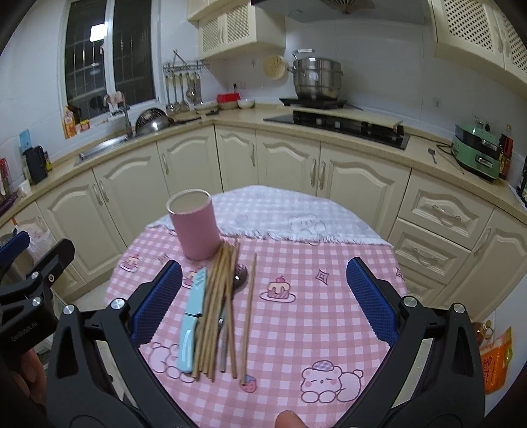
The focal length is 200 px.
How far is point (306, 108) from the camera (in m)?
0.958
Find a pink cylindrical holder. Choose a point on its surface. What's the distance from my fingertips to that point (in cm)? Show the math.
Where the fingertips would meet: at (266, 258), depth: about 12.9 cm
Pink cylindrical holder: at (194, 226), depth: about 32.6 cm
Forward = object depth - fingertip depth = 32.6 - 12.9 = 19.7 cm
Right of the fingertips: about -11.9 cm
Down from the fingertips: about 0.3 cm
Distance = sqrt(forward^2 + right^2 + down^2) = sqrt(19.7^2 + (-11.9)^2 + 0.3^2) = 23.0 cm
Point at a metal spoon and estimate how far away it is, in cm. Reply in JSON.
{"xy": [237, 283], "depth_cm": 31.7}
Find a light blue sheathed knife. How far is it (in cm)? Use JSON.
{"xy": [191, 320], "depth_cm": 24.5}
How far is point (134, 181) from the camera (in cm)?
103.6
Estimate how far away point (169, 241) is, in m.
0.411
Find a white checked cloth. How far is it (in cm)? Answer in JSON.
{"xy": [289, 214], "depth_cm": 47.5}
